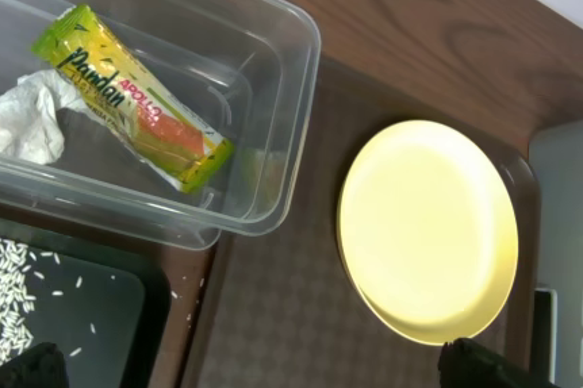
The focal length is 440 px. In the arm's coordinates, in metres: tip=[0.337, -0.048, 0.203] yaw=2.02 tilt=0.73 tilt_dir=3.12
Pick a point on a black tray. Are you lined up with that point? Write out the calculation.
Black tray: pixel (119, 302)
Going straight down, the gripper lands at: (127, 313)
Gap right in the picture ≈ -0.005 m
Gap up in the picture ≈ 0.007 m
Picture right, in the arm's axes = (cos(yaw), sin(yaw)) = (cos(2.02), sin(2.02)) = (-0.434, 0.901)
Picture up, in the arm's axes = (-sin(yaw), cos(yaw)) = (-0.901, -0.434)
Move = gap right × picture right + gap up × picture up = -0.005 × (-0.434, 0.901) + 0.007 × (-0.901, -0.434) = (-0.004, -0.008) m
Goal = tip + move = (0.337, -0.048) + (-0.004, -0.008) = (0.333, -0.056) m
Length of the move = √((-0.004)² + (-0.008)²) = 0.009 m
Lined up (within 0.02 m)? 0.009 < 0.02, so yes
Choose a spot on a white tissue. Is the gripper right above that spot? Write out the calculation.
White tissue: pixel (14, 129)
Going straight down, the gripper lands at: (127, 313)
Gap right in the picture ≈ -0.072 m
Gap up in the picture ≈ 0.104 m
Picture right, in the arm's axes = (cos(yaw), sin(yaw)) = (cos(2.02), sin(2.02)) = (-0.434, 0.901)
Picture up, in the arm's axes = (-sin(yaw), cos(yaw)) = (-0.901, -0.434)
Move = gap right × picture right + gap up × picture up = -0.072 × (-0.434, 0.901) + 0.104 × (-0.901, -0.434) = (-0.062, -0.110) m
Goal = tip + move = (0.337, -0.048) + (-0.062, -0.110) = (0.275, -0.158) m
Length of the move = √((-0.062)² + (-0.110)²) = 0.126 m
Lined up (within 0.02 m)? 0.126 ≥ 0.02, so no
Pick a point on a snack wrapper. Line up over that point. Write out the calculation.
Snack wrapper: pixel (161, 131)
Going straight down, the gripper lands at: (127, 313)
Gap right in the picture ≈ 0.013 m
Gap up in the picture ≈ 0.120 m
Picture right, in the arm's axes = (cos(yaw), sin(yaw)) = (cos(2.02), sin(2.02)) = (-0.434, 0.901)
Picture up, in the arm's axes = (-sin(yaw), cos(yaw)) = (-0.901, -0.434)
Move = gap right × picture right + gap up × picture up = 0.013 × (-0.434, 0.901) + 0.120 × (-0.901, -0.434) = (-0.114, -0.040) m
Goal = tip + move = (0.337, -0.048) + (-0.114, -0.040) = (0.223, -0.088) m
Length of the move = √((-0.114)² + (-0.040)²) = 0.121 m
Lined up before the move (within 0.02 m)? 0.121 ≥ 0.02, so no
